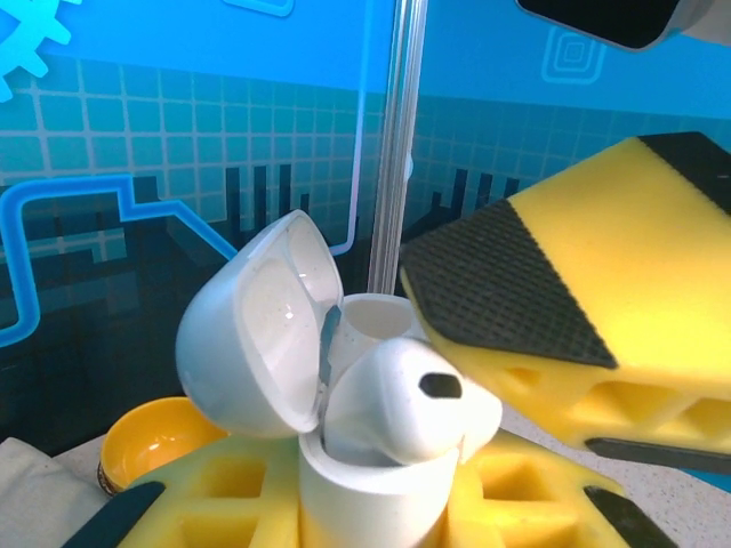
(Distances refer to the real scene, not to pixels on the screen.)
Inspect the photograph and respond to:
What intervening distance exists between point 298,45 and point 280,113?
0.091 m

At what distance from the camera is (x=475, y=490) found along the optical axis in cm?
6.7

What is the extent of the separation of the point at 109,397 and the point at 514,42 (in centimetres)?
70.2

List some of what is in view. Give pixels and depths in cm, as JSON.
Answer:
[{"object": "white earbud", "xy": [401, 400], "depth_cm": 5.4}, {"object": "white charging case", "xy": [378, 485], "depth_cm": 5.8}]

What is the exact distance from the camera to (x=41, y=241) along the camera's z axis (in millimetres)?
420

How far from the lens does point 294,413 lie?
0.206 ft

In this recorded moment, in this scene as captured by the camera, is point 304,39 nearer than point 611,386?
No

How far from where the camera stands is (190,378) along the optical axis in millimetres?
65

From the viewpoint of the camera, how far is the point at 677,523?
464mm

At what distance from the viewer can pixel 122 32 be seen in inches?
16.66

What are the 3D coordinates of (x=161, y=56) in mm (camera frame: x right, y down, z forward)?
(-211, -224, 455)

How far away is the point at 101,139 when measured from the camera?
0.435 meters

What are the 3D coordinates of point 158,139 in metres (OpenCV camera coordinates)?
(-0.224, -0.144, 0.477)

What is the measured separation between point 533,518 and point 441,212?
0.713 metres

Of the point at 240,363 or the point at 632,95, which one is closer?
the point at 240,363

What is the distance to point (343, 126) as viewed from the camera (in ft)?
2.238

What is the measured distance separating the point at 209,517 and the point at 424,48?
76.6cm
